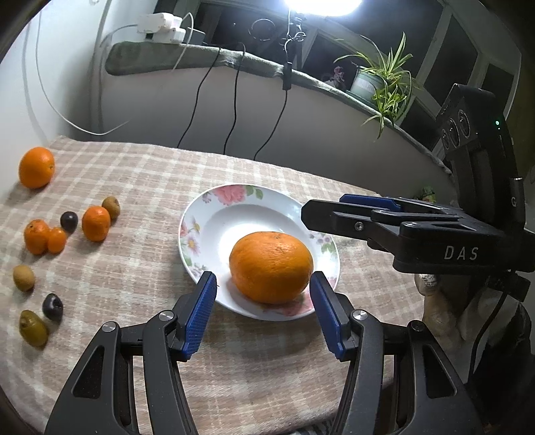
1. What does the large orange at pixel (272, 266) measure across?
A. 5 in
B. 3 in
B. 3 in
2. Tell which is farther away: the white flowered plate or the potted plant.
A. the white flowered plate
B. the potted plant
B. the potted plant
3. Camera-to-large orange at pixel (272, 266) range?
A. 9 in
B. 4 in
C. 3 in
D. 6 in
D. 6 in
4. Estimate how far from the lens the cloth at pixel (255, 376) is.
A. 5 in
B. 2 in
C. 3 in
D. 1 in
A. 5 in
